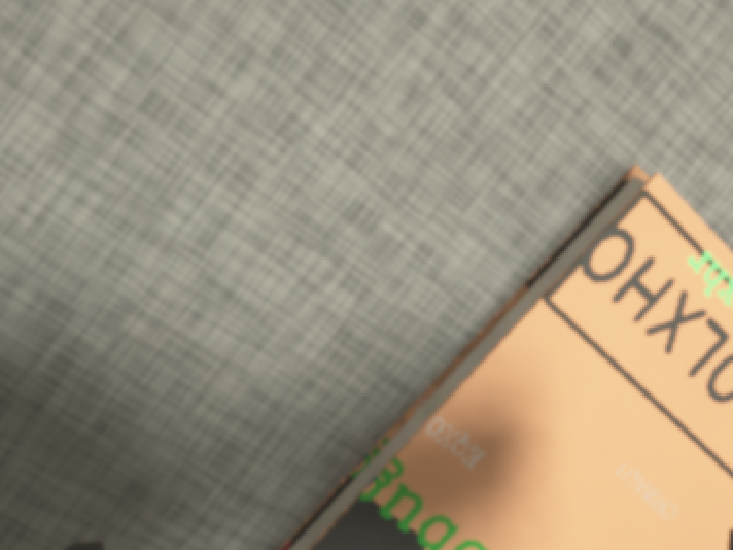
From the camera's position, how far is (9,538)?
0.672ft

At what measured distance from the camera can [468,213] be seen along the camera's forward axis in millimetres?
204

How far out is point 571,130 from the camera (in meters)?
0.204

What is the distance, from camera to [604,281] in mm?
203

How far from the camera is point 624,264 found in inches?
7.97

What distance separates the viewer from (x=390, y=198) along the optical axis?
20.1cm

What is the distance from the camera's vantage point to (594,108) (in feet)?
0.667

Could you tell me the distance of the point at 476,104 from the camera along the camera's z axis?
19.9 cm

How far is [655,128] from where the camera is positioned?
0.680 ft
